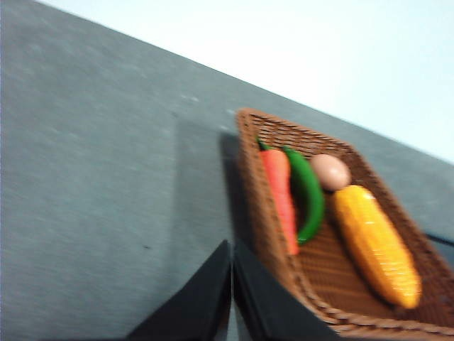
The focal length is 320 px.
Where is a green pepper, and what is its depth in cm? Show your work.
Position in the image: (308, 192)
Endpoints: (296, 194), (323, 190)
Size in pixels = √((323 - 296)² + (194 - 190)²) = 27 px
Physical size ≈ 3.1 cm
Distance = focal length × physical size / size in pixels = 320 × 3.1 / 27 = 36.7 cm
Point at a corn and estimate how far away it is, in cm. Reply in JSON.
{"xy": [376, 245], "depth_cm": 31.6}
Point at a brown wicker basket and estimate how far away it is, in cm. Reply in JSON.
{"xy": [284, 235], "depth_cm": 23.9}
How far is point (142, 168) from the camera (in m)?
0.34
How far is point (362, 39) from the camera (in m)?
0.71
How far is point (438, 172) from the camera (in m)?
0.79
